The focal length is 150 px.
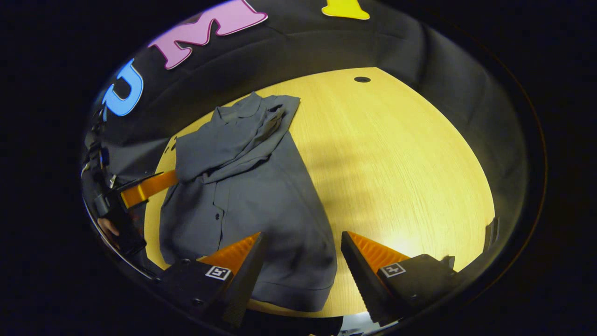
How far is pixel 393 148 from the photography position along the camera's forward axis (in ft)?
0.74

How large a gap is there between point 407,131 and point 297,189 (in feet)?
0.82

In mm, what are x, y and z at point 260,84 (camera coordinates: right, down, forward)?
(-152, -378, 469)

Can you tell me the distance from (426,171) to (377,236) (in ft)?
0.49

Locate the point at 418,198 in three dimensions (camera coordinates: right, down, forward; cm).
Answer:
(17.8, 4.6, 16.9)

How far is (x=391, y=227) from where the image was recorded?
0.17 m

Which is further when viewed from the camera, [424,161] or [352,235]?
[424,161]

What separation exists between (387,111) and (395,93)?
4.69 inches

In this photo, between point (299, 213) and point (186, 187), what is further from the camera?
point (186, 187)

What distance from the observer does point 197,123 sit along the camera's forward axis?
21.07 inches

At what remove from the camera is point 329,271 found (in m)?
0.15

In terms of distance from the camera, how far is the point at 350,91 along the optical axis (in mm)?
346

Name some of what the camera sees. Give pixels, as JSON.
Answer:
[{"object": "hem", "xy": [293, 294]}]

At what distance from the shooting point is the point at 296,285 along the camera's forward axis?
146 millimetres

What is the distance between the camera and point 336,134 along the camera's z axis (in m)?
0.28

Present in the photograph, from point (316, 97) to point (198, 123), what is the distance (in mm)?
537

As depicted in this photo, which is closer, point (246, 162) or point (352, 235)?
point (352, 235)

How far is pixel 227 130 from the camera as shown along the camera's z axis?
15.50 inches
